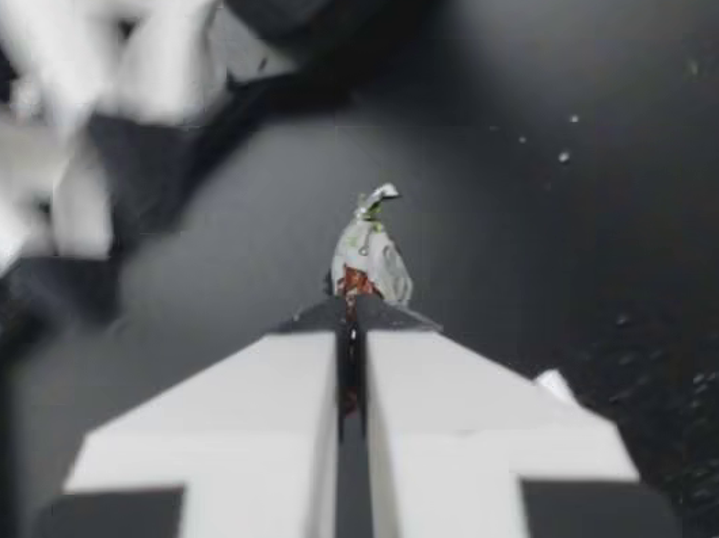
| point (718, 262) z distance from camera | 33.3 centimetres |
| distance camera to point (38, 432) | 63.2 centimetres |
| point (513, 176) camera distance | 42.5 centimetres |
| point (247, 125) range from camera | 61.8 centimetres |
